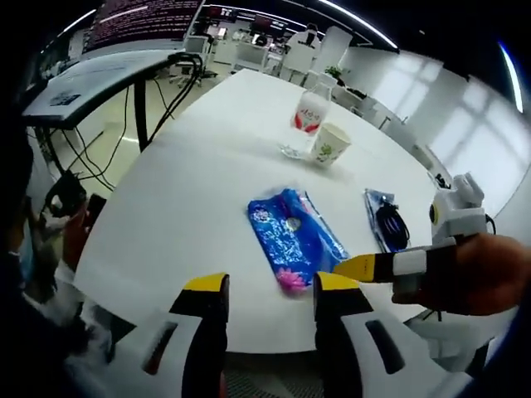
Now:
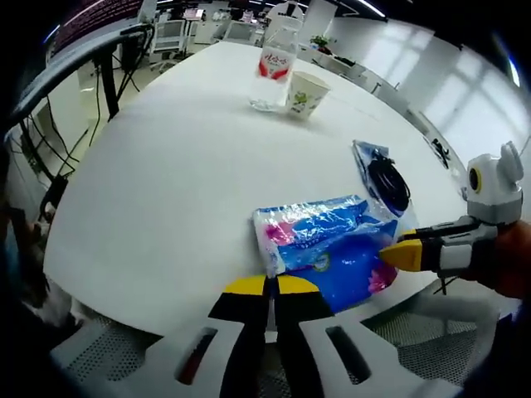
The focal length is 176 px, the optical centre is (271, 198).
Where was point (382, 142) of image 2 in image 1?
[390, 189]
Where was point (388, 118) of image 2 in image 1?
[396, 159]
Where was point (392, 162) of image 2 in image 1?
[397, 207]
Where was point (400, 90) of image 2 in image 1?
[408, 124]
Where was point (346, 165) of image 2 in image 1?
[358, 212]
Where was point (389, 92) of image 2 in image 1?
[397, 126]
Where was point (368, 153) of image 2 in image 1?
[377, 201]
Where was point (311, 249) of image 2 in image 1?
hidden
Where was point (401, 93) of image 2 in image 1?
[408, 127]
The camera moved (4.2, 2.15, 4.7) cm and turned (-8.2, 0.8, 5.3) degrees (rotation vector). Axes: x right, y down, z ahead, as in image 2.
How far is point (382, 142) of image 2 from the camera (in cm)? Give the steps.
Same point in image 1: (390, 189)
Lens distortion: too large to triangulate
Estimated depth ≈ 41.5 cm
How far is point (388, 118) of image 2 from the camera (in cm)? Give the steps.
Same point in image 1: (396, 159)
Lens distortion: too large to triangulate
Estimated depth ≈ 65.9 cm
